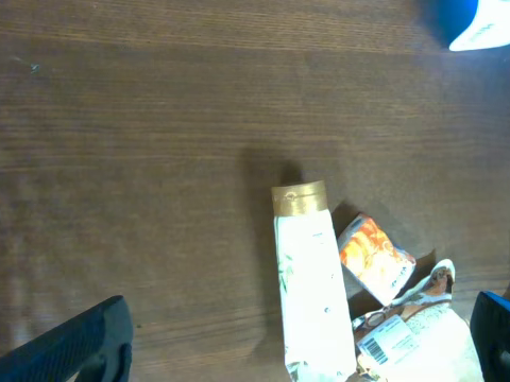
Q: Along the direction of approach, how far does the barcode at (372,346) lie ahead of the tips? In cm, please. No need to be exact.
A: 15cm.
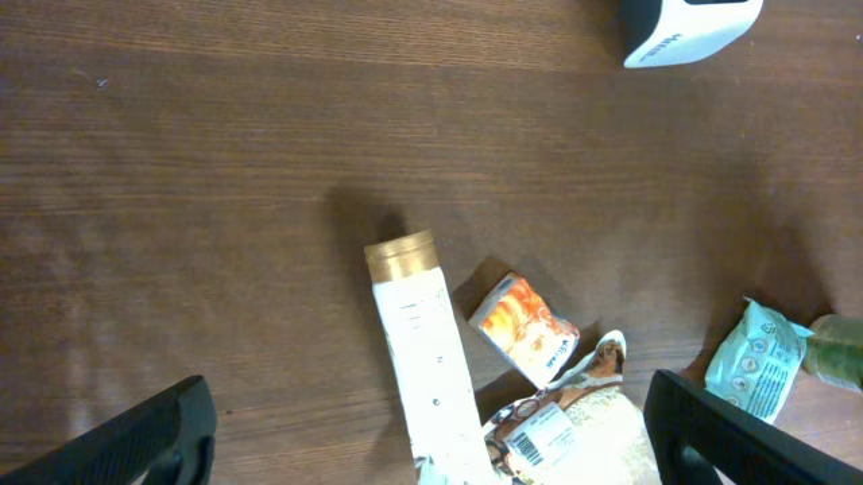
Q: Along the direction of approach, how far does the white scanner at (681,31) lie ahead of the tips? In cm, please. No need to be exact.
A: 28cm.
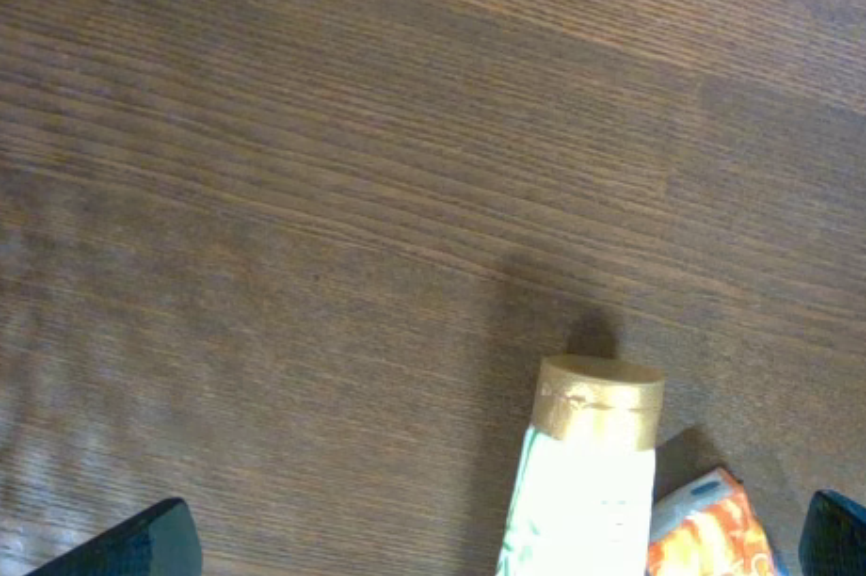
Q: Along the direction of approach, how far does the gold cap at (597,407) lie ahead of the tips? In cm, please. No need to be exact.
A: 11cm.
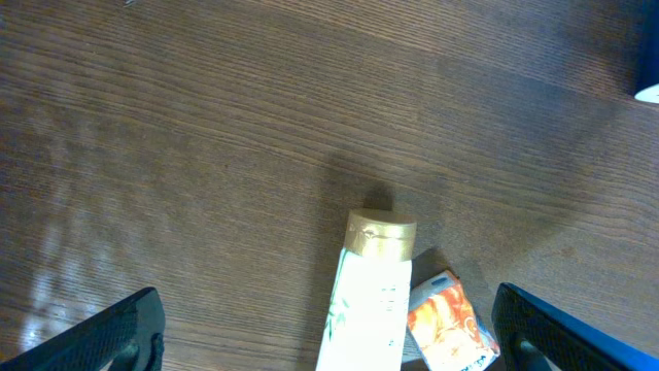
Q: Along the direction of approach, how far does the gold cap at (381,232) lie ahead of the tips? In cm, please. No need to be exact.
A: 11cm.
